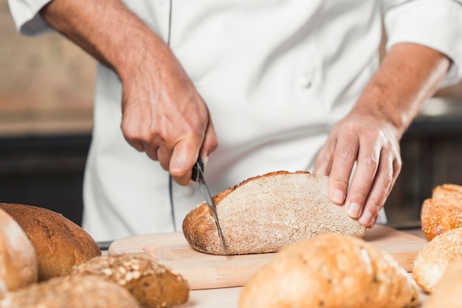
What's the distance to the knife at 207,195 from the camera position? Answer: 1.002 m.
